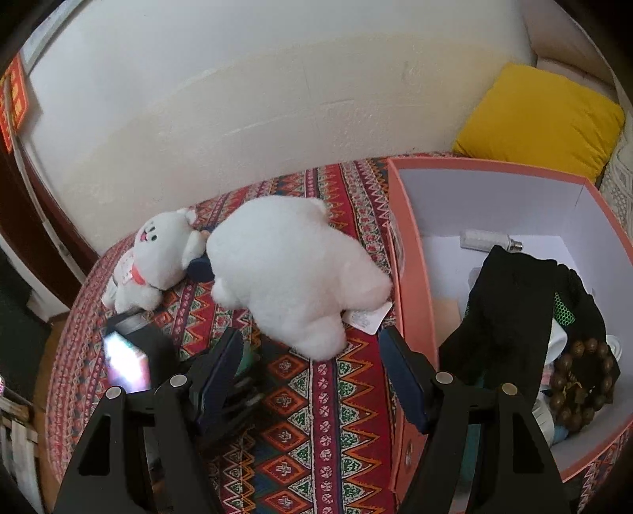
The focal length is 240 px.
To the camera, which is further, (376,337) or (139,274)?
(139,274)

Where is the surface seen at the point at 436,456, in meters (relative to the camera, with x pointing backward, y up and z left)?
(-0.041, -0.047, -0.031)

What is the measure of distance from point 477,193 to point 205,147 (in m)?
0.563

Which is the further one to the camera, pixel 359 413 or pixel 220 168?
pixel 220 168

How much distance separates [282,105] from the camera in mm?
440

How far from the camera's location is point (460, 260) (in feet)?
0.882

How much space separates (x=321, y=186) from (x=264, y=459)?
446mm

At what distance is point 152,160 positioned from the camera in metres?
0.498

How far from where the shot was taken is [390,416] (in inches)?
7.50

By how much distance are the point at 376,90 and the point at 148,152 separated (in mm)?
576

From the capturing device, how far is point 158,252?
31.5 cm

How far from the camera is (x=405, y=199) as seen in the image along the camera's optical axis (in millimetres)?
182

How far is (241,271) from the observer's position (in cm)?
23.6

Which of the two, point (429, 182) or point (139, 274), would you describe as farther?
point (139, 274)

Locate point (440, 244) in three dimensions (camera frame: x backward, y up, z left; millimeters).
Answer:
(-290, 31, -171)

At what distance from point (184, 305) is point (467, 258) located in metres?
0.414

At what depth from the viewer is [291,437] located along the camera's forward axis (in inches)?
7.86

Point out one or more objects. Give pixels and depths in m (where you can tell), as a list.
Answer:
- smaller white plush bear (158,261): 0.317 m
- yellow cushion (542,119)
- white light bulb (491,239): 0.255 m
- large white plush toy (293,269): 0.230 m
- orange cardboard box (412,277)
- black garment (510,308): 0.174 m
